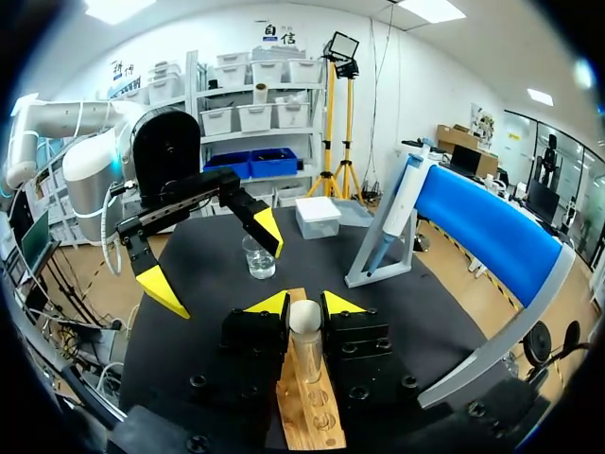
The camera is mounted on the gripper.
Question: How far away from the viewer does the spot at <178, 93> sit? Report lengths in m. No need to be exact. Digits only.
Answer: 1.3

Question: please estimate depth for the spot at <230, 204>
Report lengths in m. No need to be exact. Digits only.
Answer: 0.2

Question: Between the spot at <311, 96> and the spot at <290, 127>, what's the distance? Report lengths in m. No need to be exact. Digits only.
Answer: 0.6

